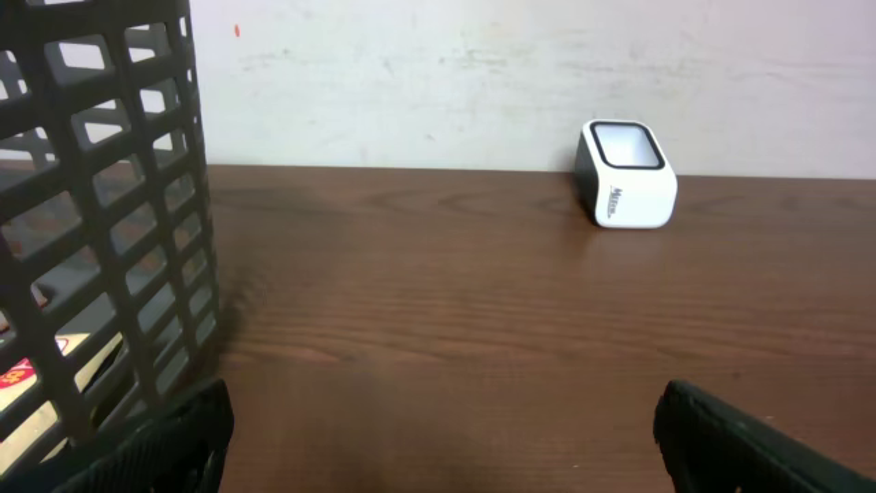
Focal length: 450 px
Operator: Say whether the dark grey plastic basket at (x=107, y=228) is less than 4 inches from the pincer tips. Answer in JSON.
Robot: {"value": false}
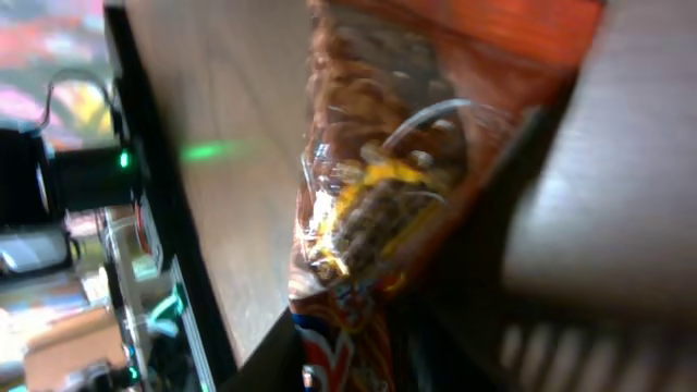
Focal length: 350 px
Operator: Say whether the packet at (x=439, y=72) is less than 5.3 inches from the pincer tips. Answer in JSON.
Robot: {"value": true}
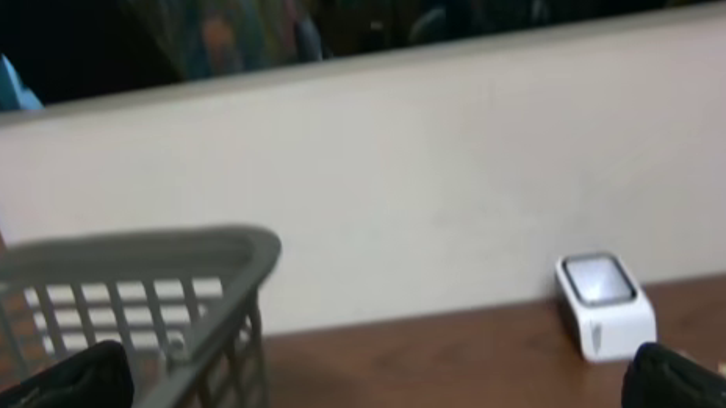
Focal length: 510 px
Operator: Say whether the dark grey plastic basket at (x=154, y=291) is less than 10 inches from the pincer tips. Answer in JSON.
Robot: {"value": false}
